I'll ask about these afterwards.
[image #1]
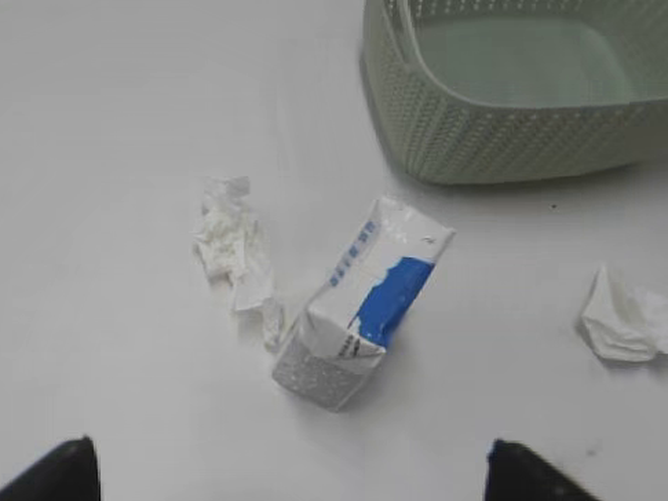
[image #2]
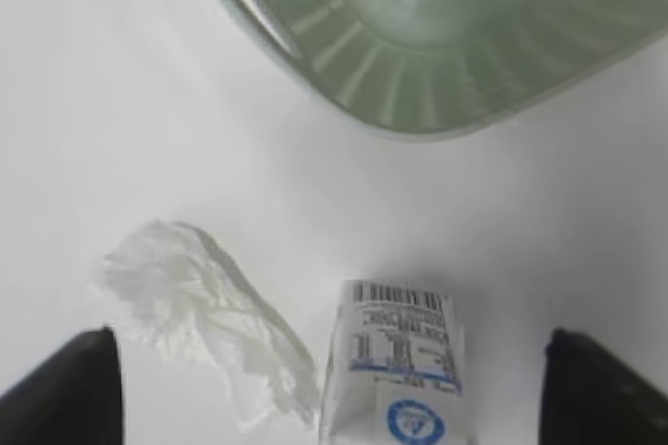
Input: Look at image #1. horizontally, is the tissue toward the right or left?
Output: right
